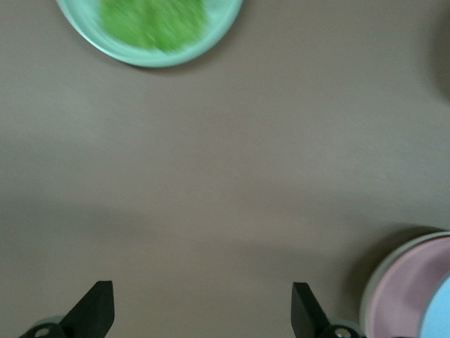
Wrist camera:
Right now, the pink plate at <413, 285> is 29 cm from the gripper tips.
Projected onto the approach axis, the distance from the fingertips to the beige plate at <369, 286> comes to 19 cm.
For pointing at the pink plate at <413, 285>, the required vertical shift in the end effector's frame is down.
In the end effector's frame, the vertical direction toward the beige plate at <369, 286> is down.
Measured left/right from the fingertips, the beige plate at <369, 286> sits 19 cm to the right.
